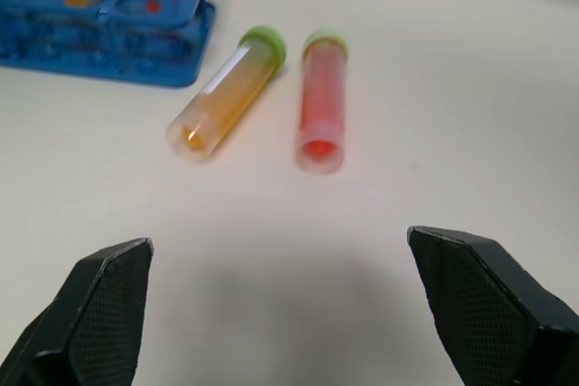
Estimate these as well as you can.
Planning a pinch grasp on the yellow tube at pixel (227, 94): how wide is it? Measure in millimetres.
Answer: 28
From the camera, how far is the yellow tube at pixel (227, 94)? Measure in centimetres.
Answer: 23.3
